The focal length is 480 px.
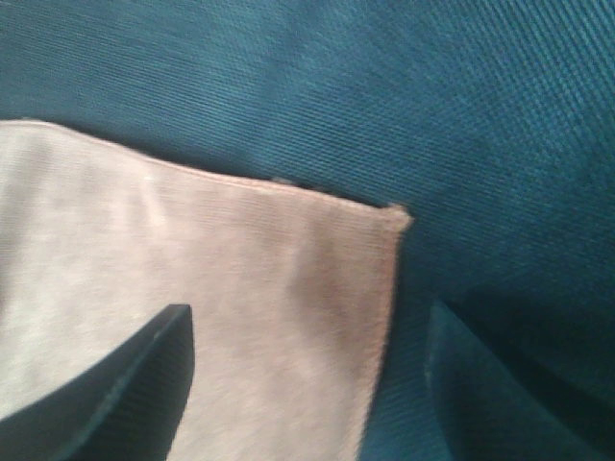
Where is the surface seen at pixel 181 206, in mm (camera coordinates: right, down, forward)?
(-43, -2, 163)

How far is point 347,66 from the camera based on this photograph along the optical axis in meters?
0.142

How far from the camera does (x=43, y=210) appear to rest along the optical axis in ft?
0.619

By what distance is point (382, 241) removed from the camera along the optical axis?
5.36 inches

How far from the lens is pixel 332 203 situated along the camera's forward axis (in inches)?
5.60

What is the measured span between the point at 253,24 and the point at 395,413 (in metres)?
0.127

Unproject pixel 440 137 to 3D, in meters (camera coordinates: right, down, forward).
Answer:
(0.036, -0.021, 0.131)

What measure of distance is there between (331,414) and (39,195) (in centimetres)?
13.8

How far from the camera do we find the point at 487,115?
0.126 metres

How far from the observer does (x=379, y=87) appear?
0.452 ft

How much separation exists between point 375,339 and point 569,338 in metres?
0.049

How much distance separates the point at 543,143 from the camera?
0.121 metres

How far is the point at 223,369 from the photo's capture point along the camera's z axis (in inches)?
6.13

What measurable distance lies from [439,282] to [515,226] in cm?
2.5

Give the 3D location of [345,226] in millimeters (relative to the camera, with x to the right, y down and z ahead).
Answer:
(11, 4, 141)

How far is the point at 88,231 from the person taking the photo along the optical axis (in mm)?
180

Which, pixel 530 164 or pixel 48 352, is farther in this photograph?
pixel 48 352

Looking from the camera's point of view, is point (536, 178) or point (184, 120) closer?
point (536, 178)

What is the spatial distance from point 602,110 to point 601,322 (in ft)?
0.168

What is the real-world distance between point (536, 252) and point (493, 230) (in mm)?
11

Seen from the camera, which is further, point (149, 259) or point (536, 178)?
point (149, 259)
